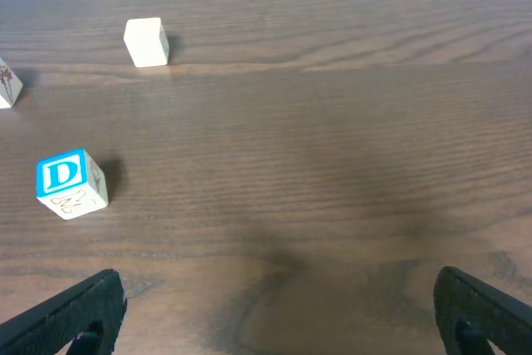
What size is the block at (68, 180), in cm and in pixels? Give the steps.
Physical span ≈ 4.1 cm
Edges: (60, 155), (80, 215)
Span in the image = √((80 - 60)² + (215 - 155)²) = 63 px
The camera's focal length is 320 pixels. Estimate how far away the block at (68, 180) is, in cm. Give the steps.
Distance from the camera = focal length · physical span / span in the image = 320 · 4.1 / 63 = 20.8 cm
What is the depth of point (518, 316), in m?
0.065
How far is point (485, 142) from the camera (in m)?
0.246
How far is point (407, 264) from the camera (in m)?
0.195
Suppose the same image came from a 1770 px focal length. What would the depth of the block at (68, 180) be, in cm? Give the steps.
Distance from the camera = focal length · physical span / span in the image = 1770 · 4.1 / 63 = 115.2 cm
